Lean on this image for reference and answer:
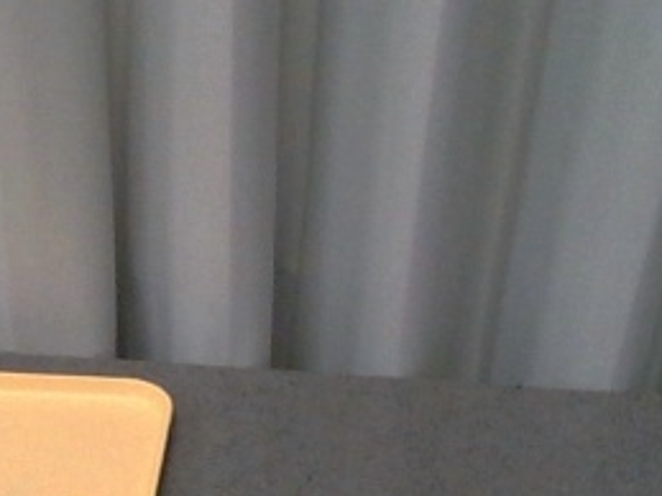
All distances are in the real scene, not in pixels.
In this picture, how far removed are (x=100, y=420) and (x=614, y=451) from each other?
1.056ft

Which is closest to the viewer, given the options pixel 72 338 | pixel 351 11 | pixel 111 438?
pixel 111 438

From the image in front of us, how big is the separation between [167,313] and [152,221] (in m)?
0.068

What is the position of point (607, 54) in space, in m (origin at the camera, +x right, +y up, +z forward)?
(0.162, 0.113, 0.657)

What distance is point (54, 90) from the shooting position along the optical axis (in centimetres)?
63.3

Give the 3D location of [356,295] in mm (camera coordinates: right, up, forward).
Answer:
(16, -34, 720)

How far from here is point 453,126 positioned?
66.6cm

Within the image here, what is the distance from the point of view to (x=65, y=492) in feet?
1.832

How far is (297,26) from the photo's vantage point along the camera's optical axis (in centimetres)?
65.8

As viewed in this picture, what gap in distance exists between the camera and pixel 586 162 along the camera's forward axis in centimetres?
68.1

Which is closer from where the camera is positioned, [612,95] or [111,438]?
[111,438]

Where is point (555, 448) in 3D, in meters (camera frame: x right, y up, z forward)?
(0.139, -0.126, 0.650)

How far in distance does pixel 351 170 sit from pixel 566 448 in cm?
22.5

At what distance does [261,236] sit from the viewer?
69.1 centimetres

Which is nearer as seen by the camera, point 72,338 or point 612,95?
point 612,95

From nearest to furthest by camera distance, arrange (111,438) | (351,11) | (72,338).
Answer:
(111,438), (351,11), (72,338)

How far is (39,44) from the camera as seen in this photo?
618 mm

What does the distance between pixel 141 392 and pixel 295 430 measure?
0.341 ft

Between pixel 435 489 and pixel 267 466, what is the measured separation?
10.0cm

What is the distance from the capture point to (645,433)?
67.5 centimetres

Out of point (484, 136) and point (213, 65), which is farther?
point (484, 136)

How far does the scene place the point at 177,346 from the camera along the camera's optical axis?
72.3 centimetres

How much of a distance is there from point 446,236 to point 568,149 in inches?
3.64
